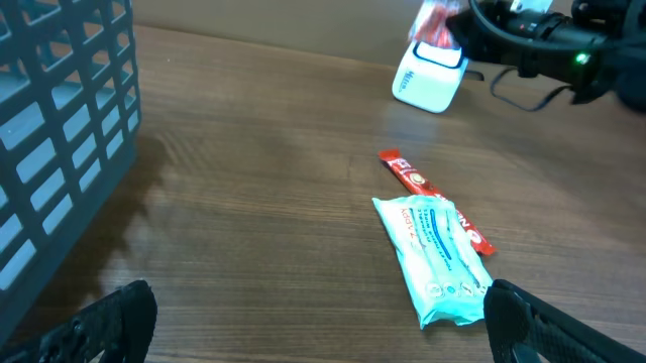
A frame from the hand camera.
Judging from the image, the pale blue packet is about 11.5 centimeters long.
